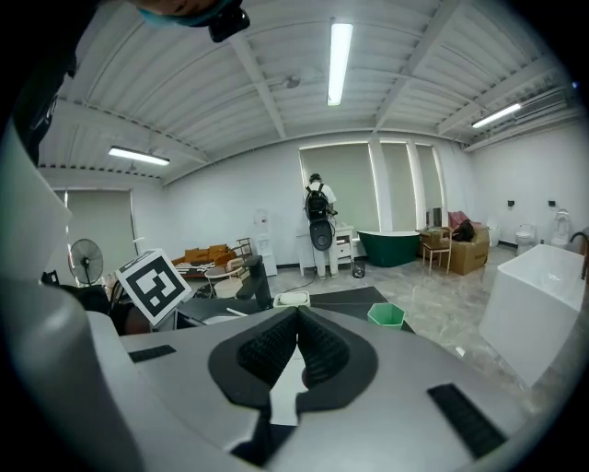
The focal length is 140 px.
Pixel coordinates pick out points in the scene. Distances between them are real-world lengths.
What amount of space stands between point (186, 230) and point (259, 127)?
346.7 cm

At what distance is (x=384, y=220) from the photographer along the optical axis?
9.908 feet

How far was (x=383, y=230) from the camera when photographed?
3.062m

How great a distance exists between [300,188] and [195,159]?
265.8 cm

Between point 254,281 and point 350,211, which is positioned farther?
point 350,211

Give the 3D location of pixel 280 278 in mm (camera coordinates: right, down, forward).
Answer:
(-351, 838, 2811)

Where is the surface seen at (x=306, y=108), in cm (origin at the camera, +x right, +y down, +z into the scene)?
(18.4, -246.3, 207.4)

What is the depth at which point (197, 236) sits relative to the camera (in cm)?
353.0

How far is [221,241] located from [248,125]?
2.874m

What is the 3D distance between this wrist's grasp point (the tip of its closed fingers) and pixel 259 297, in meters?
0.416

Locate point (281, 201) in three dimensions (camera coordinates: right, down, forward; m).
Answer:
(-0.375, -0.865, 3.190)

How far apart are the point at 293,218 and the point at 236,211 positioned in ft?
4.730

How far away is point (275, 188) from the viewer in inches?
124.44

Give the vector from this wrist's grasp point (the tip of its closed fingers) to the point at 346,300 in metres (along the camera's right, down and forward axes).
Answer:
(0.189, 0.175, 0.369)

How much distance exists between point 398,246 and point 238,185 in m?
3.844

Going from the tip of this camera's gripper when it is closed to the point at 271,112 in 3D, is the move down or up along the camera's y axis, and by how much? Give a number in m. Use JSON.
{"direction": "up", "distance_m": 2.180}

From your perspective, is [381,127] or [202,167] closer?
[381,127]

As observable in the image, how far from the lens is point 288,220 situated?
323.0cm

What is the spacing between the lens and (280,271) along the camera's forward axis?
127.42 inches

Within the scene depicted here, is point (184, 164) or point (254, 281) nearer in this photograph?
point (254, 281)

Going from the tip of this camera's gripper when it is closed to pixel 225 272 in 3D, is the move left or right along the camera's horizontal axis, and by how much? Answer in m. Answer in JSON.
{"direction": "left", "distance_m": 1.135}

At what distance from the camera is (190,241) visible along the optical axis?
3.575 meters

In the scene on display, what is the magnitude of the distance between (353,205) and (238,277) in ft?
9.748

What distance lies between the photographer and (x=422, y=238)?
7.734 ft

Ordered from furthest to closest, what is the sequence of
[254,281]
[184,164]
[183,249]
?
1. [183,249]
2. [184,164]
3. [254,281]

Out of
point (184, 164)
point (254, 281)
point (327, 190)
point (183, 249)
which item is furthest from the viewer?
point (183, 249)

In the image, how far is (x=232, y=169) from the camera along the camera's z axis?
10.412 ft
